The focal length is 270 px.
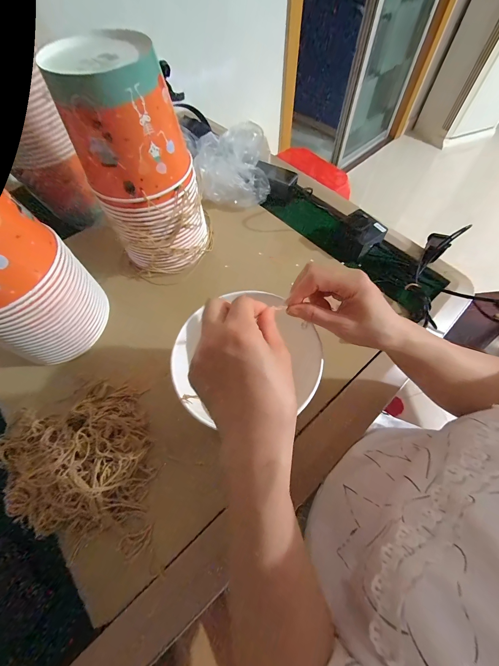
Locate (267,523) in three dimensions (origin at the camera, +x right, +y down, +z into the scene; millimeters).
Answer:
(13, 139, 197)

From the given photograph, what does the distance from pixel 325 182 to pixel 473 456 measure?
977 mm

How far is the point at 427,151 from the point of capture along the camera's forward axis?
78.29 inches

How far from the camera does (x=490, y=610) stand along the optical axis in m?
0.148

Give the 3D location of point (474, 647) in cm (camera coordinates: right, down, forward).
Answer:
(11.7, 16.3, 14.0)

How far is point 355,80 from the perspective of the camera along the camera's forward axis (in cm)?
169.4

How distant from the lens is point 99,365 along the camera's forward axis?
1.441 ft

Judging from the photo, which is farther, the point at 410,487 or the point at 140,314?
the point at 140,314

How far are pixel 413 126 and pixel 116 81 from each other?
8.375ft

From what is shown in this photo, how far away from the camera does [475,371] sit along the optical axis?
29.3cm

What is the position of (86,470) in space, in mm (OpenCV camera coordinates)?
(-200, 169, 330)

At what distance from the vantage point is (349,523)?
298mm

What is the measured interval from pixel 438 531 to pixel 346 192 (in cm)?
104.2

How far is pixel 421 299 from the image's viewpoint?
45.4 centimetres

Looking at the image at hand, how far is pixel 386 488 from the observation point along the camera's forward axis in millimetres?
302

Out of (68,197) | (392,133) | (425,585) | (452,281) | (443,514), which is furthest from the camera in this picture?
(392,133)

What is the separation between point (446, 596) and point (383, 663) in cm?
6.3

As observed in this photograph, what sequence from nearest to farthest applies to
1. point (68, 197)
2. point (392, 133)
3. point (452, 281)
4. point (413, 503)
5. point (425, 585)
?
point (425, 585) < point (413, 503) < point (452, 281) < point (68, 197) < point (392, 133)

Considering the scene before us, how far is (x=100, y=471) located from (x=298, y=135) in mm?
2523

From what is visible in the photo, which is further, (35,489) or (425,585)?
(35,489)

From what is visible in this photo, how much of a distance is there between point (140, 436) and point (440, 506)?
0.332 metres

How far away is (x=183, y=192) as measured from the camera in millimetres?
417

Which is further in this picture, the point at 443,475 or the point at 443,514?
the point at 443,475
